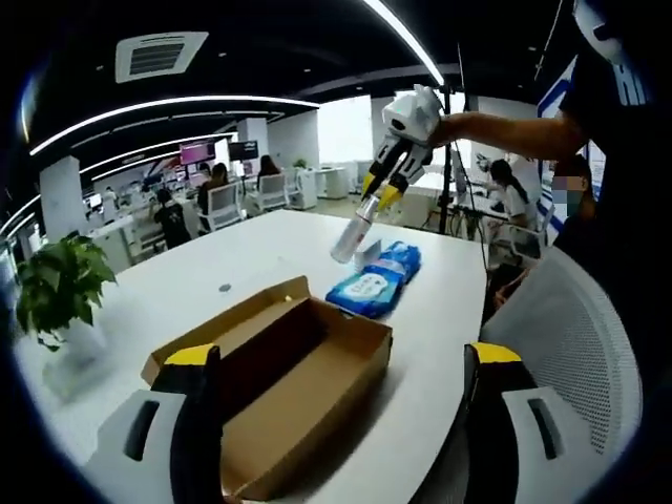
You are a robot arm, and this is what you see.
The spot at (384, 146) sits 33.1 centimetres from the camera.
Of the spot at (330, 404) and the spot at (337, 246), the one with the larger depth is the spot at (337, 246).
Taking the spot at (413, 279) as the reference, the spot at (357, 87) is farther away by 372.8 centimetres.
